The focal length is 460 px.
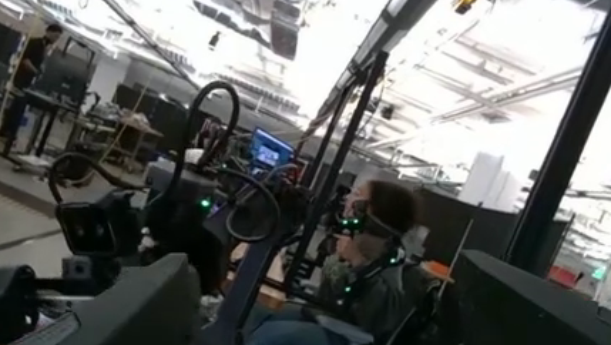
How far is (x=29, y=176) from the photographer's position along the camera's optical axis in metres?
5.006

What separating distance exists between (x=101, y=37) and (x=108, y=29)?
128 millimetres

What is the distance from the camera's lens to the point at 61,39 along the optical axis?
5141mm

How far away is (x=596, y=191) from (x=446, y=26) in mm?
2188

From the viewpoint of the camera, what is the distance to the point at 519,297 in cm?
8.2

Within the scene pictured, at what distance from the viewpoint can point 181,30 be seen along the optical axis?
17.580 feet

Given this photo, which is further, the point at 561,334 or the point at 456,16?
the point at 456,16

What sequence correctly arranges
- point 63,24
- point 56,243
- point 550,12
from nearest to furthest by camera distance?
point 550,12 → point 56,243 → point 63,24

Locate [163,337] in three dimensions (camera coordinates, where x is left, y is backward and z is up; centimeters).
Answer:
(2.7, -8.4, -3.1)

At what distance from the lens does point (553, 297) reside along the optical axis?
81 millimetres

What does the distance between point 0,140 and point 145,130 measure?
5.311ft

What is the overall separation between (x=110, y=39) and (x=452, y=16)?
3.768 metres

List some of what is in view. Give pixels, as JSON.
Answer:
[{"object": "person", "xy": [369, 278]}]

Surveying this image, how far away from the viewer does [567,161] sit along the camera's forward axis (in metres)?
0.698

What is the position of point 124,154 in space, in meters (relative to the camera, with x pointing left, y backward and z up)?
(2.108, -5.273, 0.206)

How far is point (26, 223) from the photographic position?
3.772 metres

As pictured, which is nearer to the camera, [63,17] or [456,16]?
[456,16]

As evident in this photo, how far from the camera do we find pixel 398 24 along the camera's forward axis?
2.675 metres
